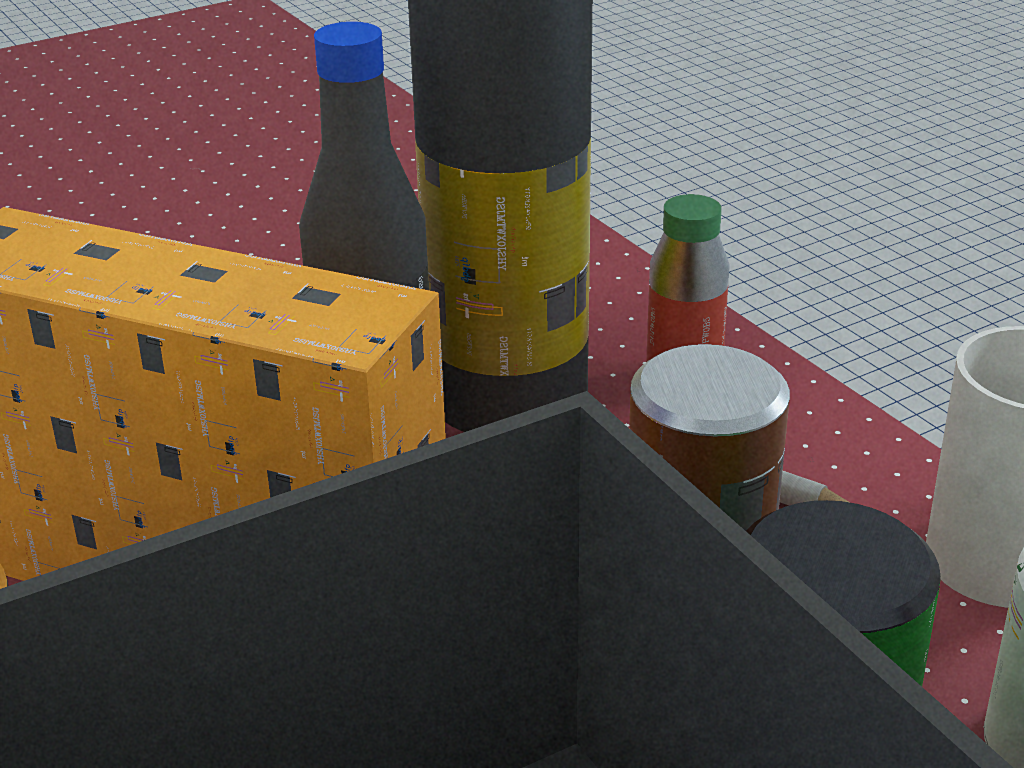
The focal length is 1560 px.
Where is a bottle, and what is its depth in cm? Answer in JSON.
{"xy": [688, 277], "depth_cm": 80.9}
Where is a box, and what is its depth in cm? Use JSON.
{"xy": [188, 384], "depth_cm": 62.4}
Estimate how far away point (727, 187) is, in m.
3.101
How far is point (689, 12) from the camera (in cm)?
394.0
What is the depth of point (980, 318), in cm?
266.3
